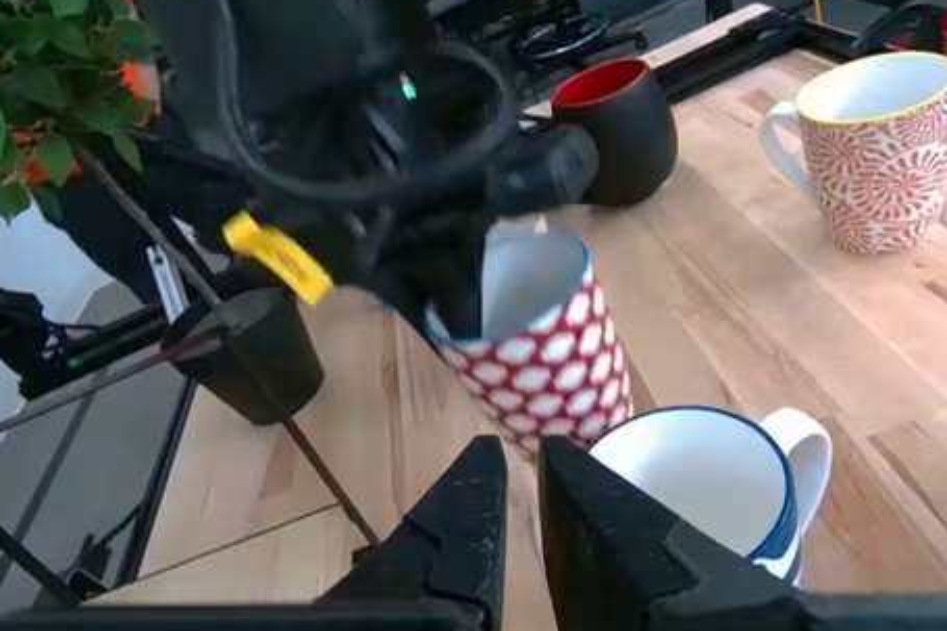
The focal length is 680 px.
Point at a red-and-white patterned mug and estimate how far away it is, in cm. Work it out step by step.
Pixel: (891, 207)
Endpoints: (858, 61), (858, 253)
Apparent size = 253 - 61 = 192 px
Real size ≈ 12.4 cm
Distance = focal length * real size / apparent size = 680 * 12.4 / 192 = 43.9 cm
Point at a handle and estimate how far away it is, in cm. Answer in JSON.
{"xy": [794, 430], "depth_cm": 26.9}
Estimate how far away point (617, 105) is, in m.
0.549
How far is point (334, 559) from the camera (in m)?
0.384
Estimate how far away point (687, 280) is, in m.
0.511
